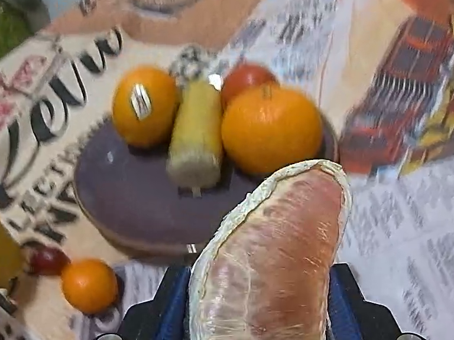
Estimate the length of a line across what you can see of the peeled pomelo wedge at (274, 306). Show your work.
True span ≈ 3.9 cm
Edge pixels: (189, 301), (326, 310)
Span in the image = √((326 - 189)² + (310 - 301)²) = 137 px
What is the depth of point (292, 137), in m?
0.221
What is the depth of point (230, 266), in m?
0.101
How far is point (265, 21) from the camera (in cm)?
40.8
